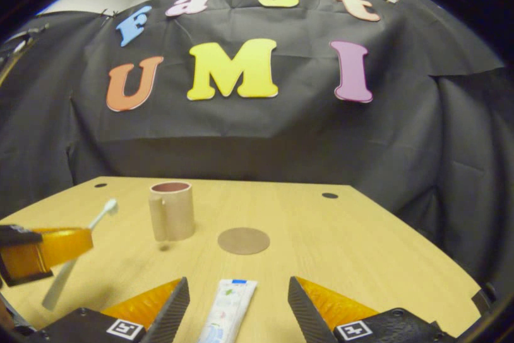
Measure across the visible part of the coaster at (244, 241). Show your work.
Actual size ~ 9.4 cm
Edge pixels: (218, 240), (269, 240)
Size in pixels = 269 - 218 = 51 px
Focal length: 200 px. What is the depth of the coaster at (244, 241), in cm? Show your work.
Distance from the camera = focal length * actual size / size in pixels = 200 * 9.4 / 51 = 36.9 cm
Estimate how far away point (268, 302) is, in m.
0.209
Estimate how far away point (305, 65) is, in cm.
60.0
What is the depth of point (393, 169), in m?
0.627
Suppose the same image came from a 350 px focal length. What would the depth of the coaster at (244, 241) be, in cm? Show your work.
Distance from the camera = focal length * actual size / size in pixels = 350 * 9.4 / 51 = 64.5 cm
